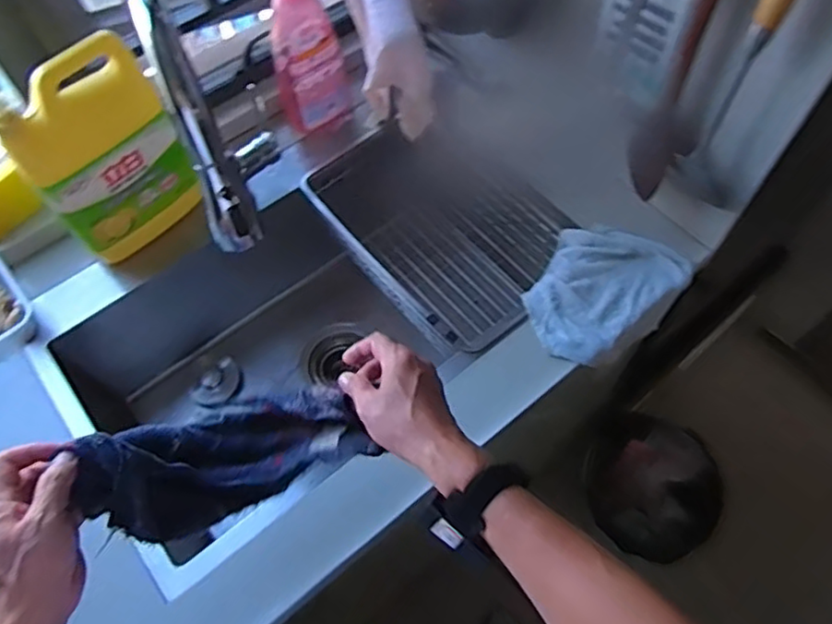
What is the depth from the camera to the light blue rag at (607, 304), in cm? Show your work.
Edge pixels: (636, 234), (561, 358)
True span across the view ~ 18.9 cm
Span in the image = sqrt((636 - 561)**2 + (358 - 234)**2) = 145 px
Focal length ~ 640 px
Distance = focal length * true span / span in the image = 640 * 18.9 / 145 = 83.4 cm
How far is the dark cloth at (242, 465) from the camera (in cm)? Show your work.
Edge pixels: (71, 504), (368, 432)
True span across the view ~ 27.1 cm
Span in the image = sqrt((368 - 71)**2 + (504 - 432)**2) = 306 px
Distance = focal length * true span / span in the image = 640 * 27.1 / 306 = 56.7 cm
